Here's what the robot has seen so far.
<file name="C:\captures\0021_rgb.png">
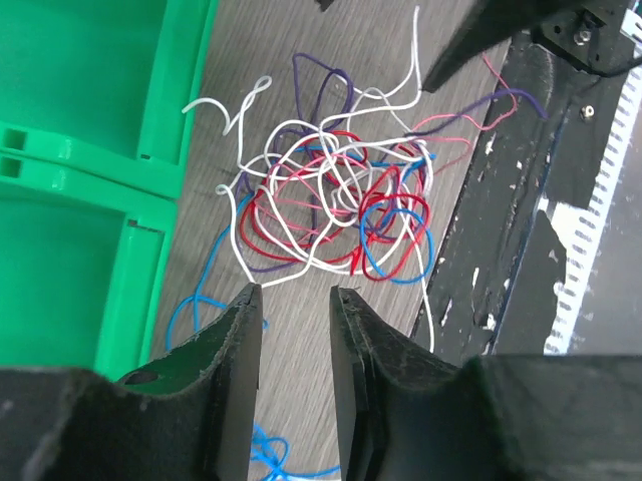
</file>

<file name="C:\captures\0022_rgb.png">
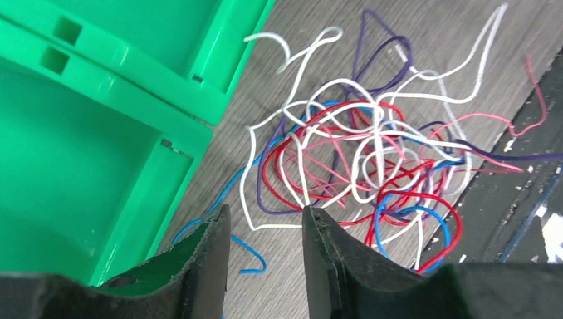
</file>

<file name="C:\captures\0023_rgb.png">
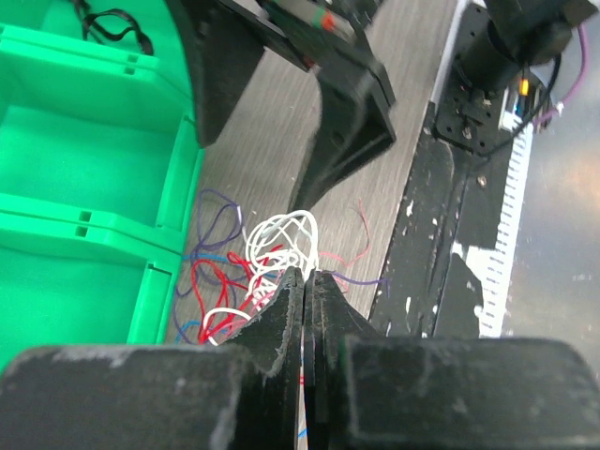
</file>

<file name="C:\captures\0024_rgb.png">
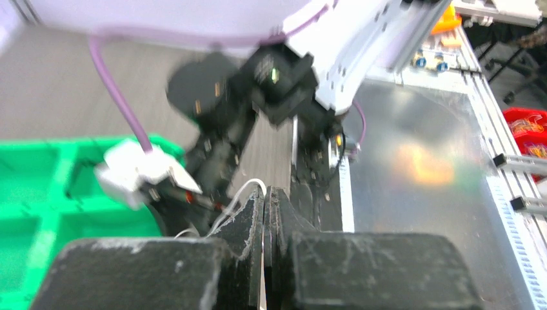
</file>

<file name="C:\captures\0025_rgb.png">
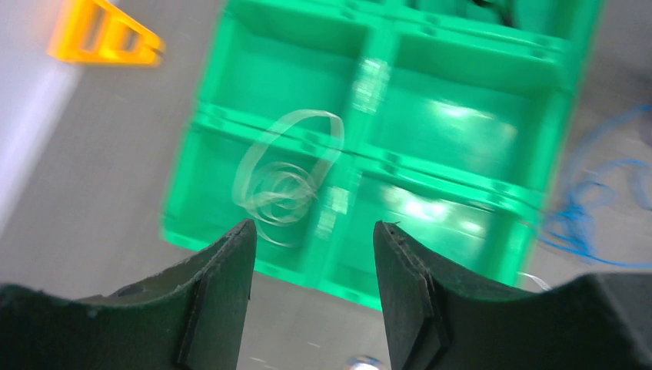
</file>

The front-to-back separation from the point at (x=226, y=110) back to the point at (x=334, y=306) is 5.7 cm.
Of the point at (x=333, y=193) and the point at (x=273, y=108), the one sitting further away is the point at (x=273, y=108).
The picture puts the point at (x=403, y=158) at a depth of 27.9 cm.
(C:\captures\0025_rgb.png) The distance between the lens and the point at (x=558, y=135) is 29.6 cm.
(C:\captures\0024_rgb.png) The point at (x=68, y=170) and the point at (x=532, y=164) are 98.6 cm apart.
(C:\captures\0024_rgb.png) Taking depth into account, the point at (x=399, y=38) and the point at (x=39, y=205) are 85.0 cm apart.
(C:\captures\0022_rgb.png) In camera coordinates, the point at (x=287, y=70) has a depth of 21.1 cm.
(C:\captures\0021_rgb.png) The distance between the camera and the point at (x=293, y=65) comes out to 26.3 cm.
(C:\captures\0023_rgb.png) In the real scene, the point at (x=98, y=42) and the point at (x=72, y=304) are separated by 23.5 cm, point to point.
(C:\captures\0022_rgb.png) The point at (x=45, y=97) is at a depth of 17.5 cm.
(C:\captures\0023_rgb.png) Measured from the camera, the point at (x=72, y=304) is 31.8 cm away.
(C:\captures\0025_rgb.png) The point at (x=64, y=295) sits 40.8 cm from the camera.
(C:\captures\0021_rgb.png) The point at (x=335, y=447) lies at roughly 26.7 cm from the camera.
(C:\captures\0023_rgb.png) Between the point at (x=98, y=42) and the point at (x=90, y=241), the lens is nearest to the point at (x=90, y=241).
